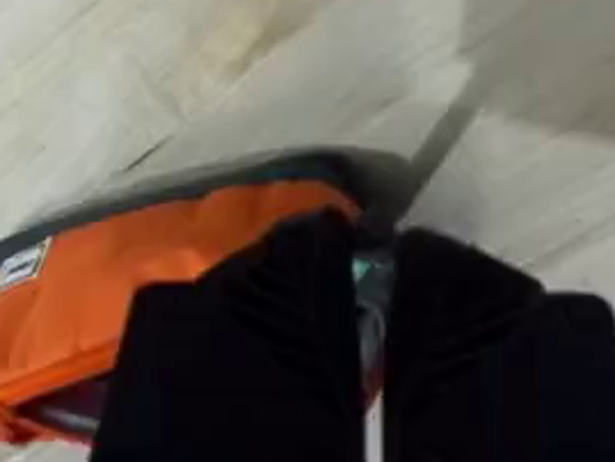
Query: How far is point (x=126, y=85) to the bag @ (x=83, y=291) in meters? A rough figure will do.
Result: Approximately 0.10 m.
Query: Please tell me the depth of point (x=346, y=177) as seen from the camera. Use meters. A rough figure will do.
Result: Approximately 0.35 m.
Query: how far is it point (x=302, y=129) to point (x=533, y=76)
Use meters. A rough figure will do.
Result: Somewhere around 0.10 m.
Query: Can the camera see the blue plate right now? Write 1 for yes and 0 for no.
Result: 0
